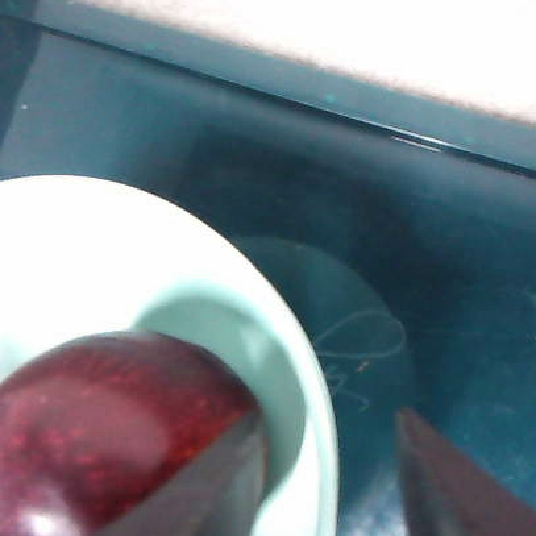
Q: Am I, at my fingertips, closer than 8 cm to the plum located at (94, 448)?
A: yes
